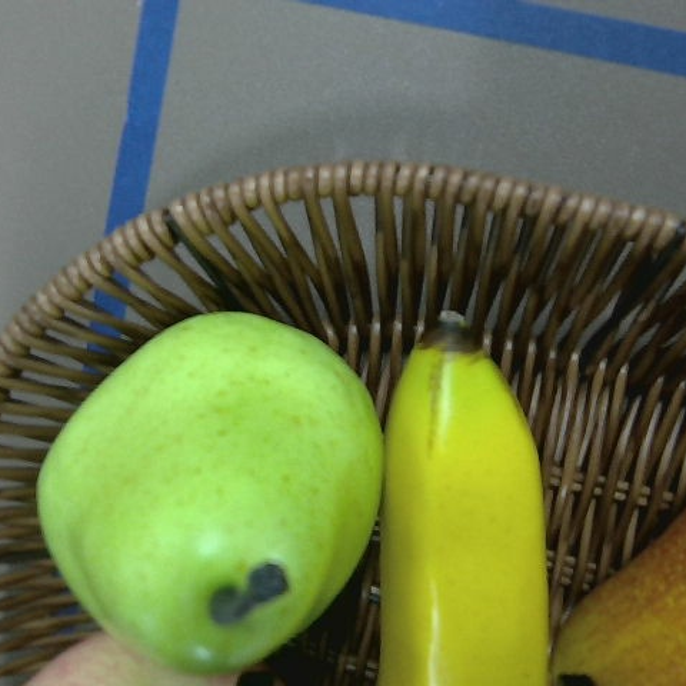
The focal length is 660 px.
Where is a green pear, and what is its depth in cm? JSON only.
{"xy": [213, 486], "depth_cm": 11.8}
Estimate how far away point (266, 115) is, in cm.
18.0
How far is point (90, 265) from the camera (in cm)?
15.2
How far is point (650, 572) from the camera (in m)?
0.14
